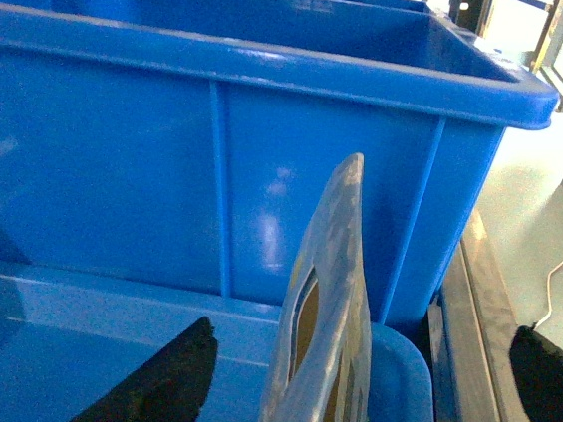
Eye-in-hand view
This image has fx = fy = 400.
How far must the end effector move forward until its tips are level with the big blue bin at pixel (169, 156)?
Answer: 112 millimeters
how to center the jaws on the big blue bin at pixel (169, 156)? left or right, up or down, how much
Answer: left: 87 millimeters, up: 9 millimeters
